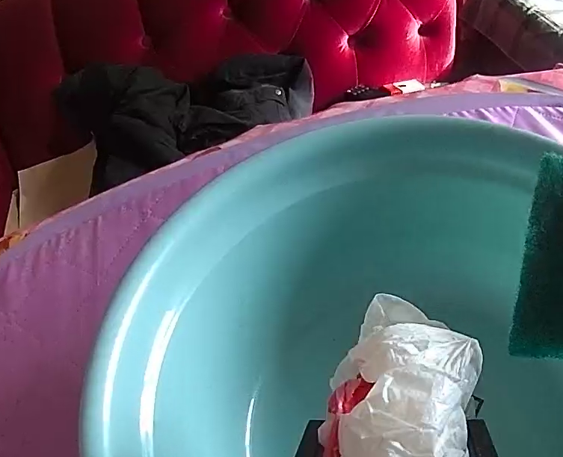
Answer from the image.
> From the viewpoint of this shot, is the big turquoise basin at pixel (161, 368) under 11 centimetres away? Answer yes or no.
No
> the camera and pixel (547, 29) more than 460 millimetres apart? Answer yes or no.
Yes
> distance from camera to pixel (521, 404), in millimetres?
203 millimetres
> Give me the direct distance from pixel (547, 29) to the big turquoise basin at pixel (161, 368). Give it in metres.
1.151 metres
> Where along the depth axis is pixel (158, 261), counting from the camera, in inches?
7.6 inches
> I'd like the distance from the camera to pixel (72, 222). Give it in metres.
0.364 metres
